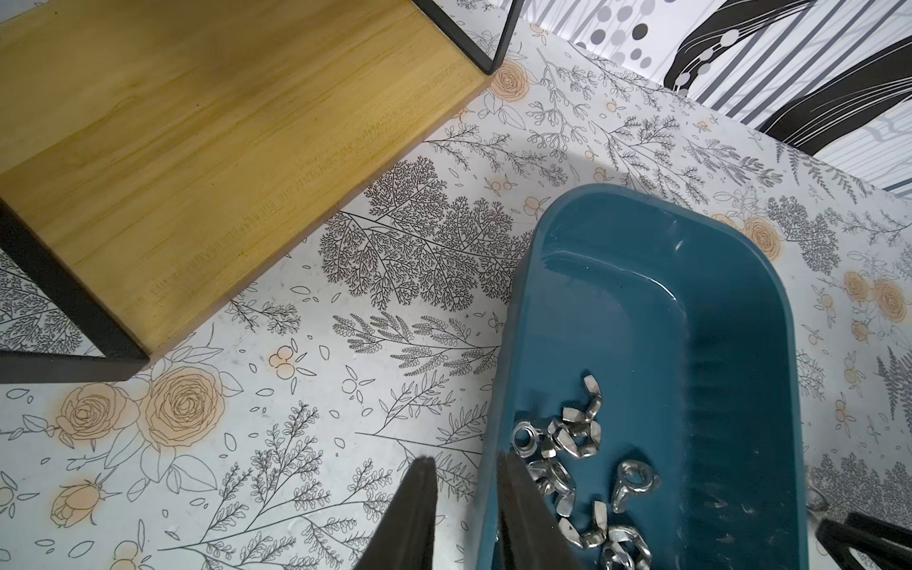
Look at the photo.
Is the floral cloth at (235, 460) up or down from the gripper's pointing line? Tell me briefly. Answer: The gripper should go down.
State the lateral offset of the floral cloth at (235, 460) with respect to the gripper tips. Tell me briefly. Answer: 11.9 centimetres left, approximately.
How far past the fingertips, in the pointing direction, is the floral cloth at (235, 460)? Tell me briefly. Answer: 5.0 centimetres or so.
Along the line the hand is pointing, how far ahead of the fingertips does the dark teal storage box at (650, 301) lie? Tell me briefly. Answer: The dark teal storage box is 14.7 centimetres ahead.
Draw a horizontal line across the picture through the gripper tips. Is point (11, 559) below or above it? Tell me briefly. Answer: In the picture, point (11, 559) is below the gripper tips.
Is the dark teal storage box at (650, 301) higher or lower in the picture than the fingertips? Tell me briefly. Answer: The dark teal storage box at (650, 301) is higher in the picture.
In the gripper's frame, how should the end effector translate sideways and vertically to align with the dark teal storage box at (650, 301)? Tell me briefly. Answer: Move 14.4 centimetres right and 3.0 centimetres down.
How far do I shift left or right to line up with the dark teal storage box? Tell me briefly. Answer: From here, 14.4 centimetres right.
